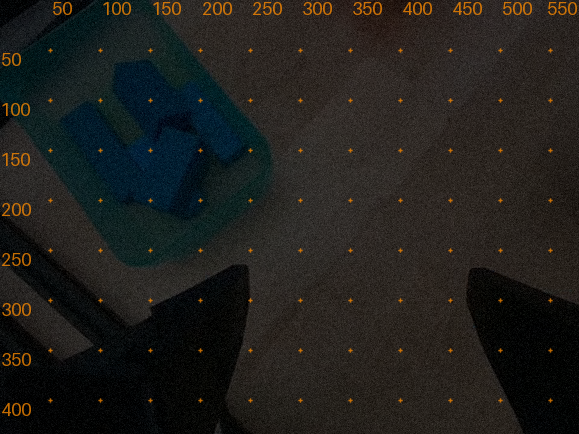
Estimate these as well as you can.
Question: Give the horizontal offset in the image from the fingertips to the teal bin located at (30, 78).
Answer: Left by 0.251 m

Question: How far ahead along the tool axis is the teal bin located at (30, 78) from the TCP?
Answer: Roughly 0.242 m

